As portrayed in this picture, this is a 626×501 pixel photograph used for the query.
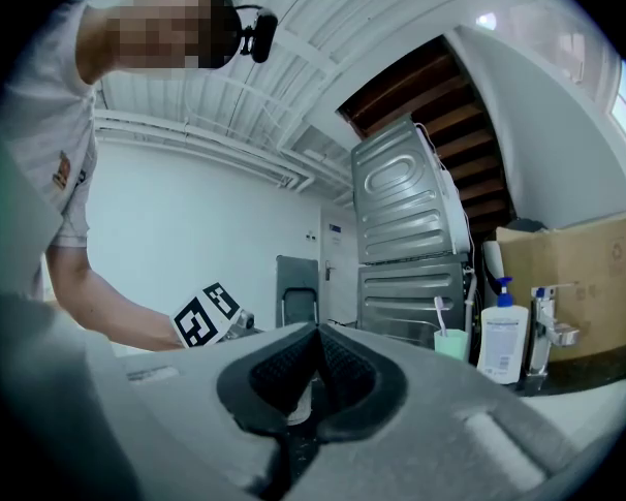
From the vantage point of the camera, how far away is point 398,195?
2.264ft

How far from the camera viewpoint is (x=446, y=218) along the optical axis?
504 mm

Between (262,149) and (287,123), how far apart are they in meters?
0.642

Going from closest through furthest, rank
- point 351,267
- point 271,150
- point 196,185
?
point 196,185 → point 271,150 → point 351,267

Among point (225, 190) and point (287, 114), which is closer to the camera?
point (287, 114)

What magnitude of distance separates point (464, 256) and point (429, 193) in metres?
0.310

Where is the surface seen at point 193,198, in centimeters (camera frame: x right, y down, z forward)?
(-145.8, -61.0, 158.8)

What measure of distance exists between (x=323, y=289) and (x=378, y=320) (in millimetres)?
1870

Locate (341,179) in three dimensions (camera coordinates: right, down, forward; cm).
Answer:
(42.5, -107.5, 219.1)

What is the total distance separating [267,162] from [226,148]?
56.2 centimetres

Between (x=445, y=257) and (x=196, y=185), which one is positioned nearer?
(x=445, y=257)

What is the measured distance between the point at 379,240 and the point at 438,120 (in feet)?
4.933

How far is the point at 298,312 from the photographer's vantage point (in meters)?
1.917

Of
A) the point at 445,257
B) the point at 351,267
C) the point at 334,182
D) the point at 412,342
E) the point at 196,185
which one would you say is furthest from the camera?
the point at 351,267

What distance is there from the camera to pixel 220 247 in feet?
5.622

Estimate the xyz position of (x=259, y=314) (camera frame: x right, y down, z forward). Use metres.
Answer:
(-0.663, 0.799, 1.833)

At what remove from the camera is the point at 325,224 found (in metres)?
2.805

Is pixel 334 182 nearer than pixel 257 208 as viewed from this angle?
No

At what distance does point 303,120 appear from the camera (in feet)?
4.331

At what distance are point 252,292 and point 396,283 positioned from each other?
1.676 meters

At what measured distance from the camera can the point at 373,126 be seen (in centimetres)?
134.0

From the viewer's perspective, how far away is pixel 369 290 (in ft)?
2.516

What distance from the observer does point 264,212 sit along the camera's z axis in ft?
6.970
